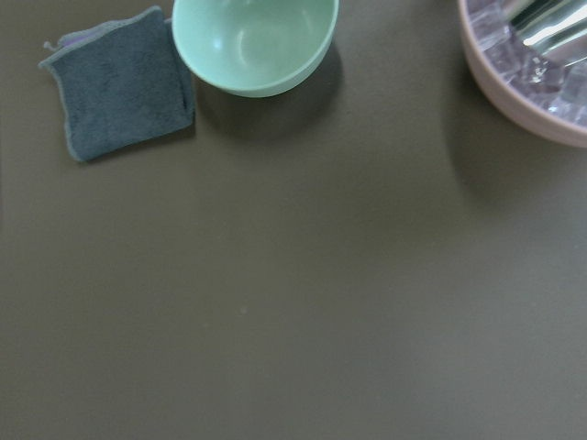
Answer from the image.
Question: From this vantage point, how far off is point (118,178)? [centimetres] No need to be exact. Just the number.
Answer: 39

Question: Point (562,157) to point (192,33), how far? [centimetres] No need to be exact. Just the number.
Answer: 31

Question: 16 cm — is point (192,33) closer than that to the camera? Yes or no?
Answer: no

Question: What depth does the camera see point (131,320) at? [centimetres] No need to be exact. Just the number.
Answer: 37

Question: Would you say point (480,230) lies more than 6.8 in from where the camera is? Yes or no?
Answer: yes

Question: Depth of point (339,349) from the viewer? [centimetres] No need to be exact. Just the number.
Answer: 34

